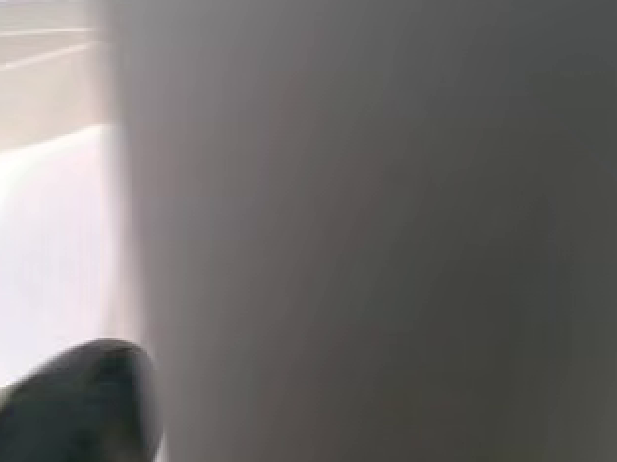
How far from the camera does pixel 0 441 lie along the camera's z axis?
0.220ft

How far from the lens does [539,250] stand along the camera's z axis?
0.167 ft

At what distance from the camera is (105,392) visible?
0.248 ft

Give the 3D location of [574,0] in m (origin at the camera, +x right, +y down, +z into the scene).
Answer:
(0.014, -0.012, 0.044)

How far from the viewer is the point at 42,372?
0.080 metres

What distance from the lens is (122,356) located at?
0.269 ft

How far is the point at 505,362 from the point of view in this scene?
55 mm

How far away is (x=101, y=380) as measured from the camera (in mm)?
77

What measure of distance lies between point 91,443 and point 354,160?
0.038 m

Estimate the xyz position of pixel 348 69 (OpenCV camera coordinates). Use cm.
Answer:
(0.2, -0.9, 4.8)

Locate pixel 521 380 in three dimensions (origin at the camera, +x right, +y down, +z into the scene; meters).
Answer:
(0.015, 0.010, 0.055)

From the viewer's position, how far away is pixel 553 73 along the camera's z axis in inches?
1.81

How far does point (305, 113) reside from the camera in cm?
5.0

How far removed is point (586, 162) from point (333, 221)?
0.61 inches
